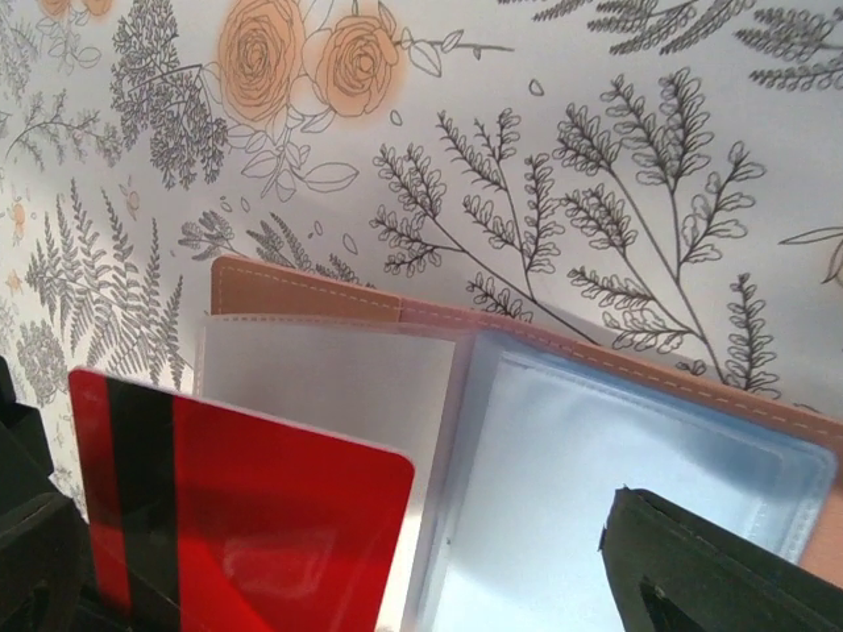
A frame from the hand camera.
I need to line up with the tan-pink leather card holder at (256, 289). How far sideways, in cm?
Left 3.2 centimetres
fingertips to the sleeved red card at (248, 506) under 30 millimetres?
Yes
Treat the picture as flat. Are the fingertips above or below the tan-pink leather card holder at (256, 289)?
Below
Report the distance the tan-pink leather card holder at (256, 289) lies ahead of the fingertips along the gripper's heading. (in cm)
10.4 centimetres
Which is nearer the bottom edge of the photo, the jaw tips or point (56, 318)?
The jaw tips
